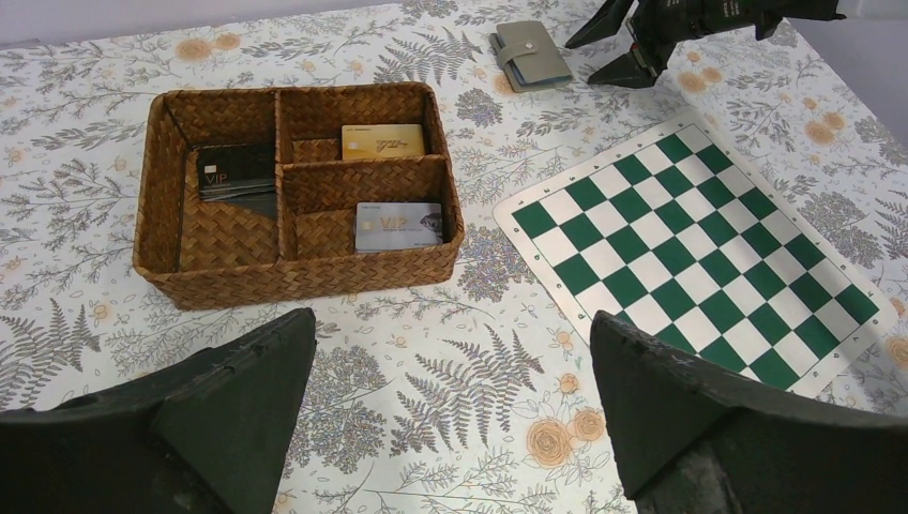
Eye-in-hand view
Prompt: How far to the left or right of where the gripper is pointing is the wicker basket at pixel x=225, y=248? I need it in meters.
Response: 0.220 m to the left to line up with the wicker basket at pixel x=225, y=248.

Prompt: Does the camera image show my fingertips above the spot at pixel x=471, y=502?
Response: Yes.

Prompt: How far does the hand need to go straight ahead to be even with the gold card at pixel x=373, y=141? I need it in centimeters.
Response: 32.9 cm in the pointing direction.

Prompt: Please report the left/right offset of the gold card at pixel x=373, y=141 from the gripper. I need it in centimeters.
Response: About 8.6 cm to the left.

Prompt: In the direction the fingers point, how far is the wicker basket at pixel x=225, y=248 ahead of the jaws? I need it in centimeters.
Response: About 21.1 cm, forward only.

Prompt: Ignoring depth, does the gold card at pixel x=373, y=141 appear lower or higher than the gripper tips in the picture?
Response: In the picture, the gold card at pixel x=373, y=141 appears higher than the gripper tips.

